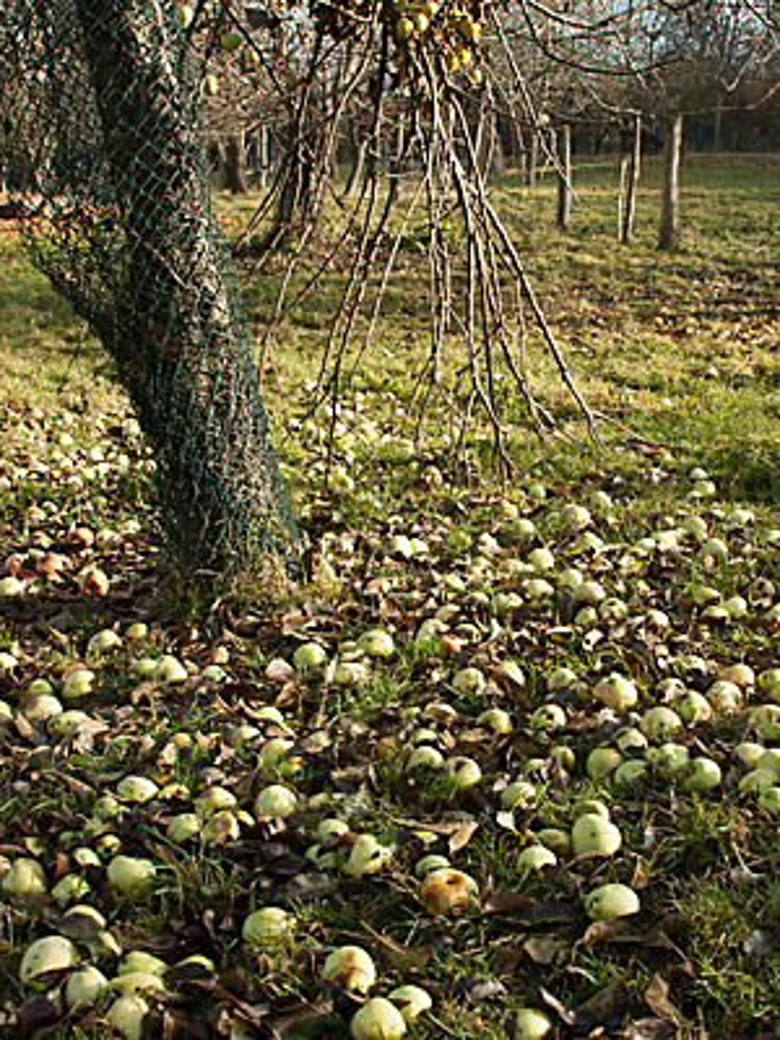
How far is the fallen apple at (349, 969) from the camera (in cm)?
234.0
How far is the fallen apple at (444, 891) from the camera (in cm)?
256.6
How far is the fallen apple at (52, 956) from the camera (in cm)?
239.5
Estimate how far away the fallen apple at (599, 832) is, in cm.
271.8
